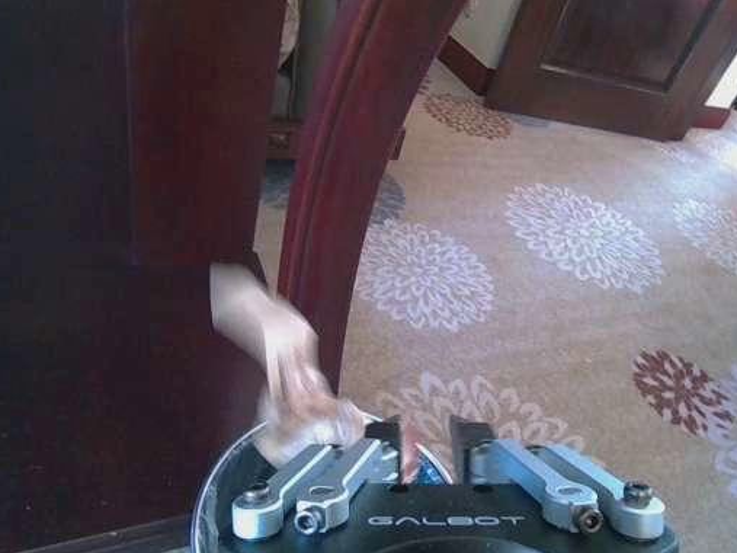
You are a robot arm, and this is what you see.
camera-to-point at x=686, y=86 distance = 1.99 m
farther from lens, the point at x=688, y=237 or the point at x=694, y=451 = The point at x=688, y=237
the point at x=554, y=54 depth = 1.85 m
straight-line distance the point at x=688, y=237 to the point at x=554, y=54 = 0.74 m
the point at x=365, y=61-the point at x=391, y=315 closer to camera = The point at x=365, y=61
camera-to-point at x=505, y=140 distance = 1.76 m
